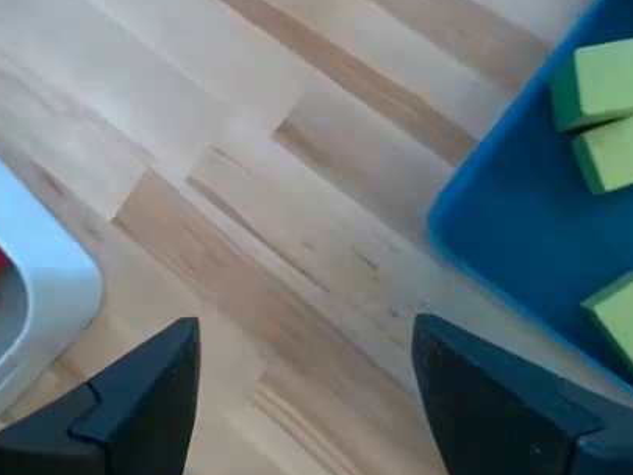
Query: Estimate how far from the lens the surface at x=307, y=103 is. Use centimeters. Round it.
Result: 27
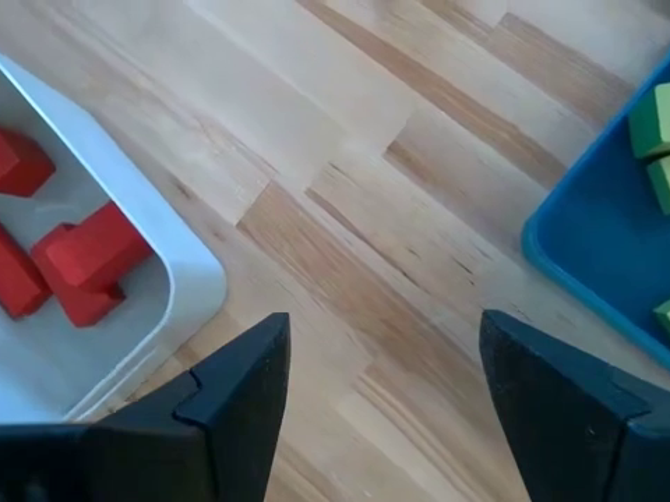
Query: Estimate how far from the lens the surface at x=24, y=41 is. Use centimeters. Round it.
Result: 32
